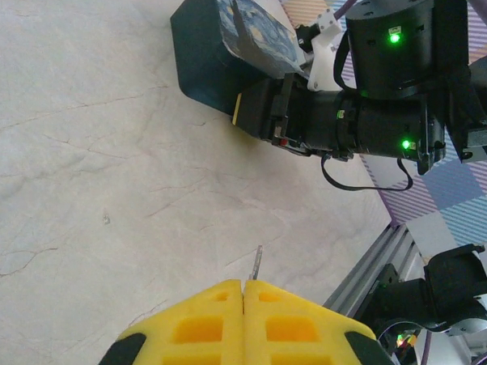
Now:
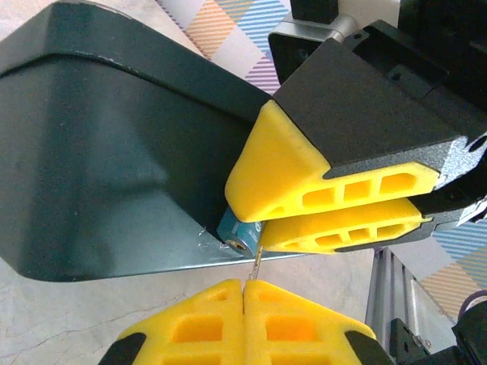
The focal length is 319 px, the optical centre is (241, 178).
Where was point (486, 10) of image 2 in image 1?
[432, 57]
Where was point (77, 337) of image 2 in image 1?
[209, 174]
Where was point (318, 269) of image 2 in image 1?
[341, 209]
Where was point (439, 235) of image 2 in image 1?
[451, 224]
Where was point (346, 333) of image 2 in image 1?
on the gripper
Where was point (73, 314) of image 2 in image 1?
[208, 163]
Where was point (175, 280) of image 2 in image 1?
[253, 171]
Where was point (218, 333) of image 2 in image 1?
on the gripper
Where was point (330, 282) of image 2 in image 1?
[347, 220]
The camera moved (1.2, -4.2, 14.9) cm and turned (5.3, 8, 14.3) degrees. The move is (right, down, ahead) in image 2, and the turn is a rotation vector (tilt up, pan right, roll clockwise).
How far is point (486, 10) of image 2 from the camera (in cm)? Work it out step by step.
Same point in image 1: (432, 57)
Lens distortion: small
Without the rotation = (432, 57) rotated by (-5.3, -8, -14.3) degrees = (343, 62)
Disparity in x = 343 - 486 = -143 px
Pixels from centre = 343 - 241 = 102 px
Depth = (focal length * move right - pixels from centre * move ahead) / disparity = (319 * 1.2 - 102 * 14.9) / (-143) = (382.8 - 1519.8) / (-143) = -1137 / (-143) = 8.0 cm
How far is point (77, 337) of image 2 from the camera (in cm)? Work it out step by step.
Same point in image 1: (209, 174)
Lens distortion: small
Without the rotation = (209, 174) rotated by (-5.3, -8, -14.3) degrees = (167, 217)
Disparity in y = 217 - 337 = -120 px
Pixels from centre = 217 - 178 = 39 px
Depth = (focal length * move down - pixels from centre * move ahead) / disparity = (319 * (-4.2) - 39 * 14.9) / (-120) = (-1339.8 - 581.1) / (-120) = -1920.9 / (-120) = 16.0 cm
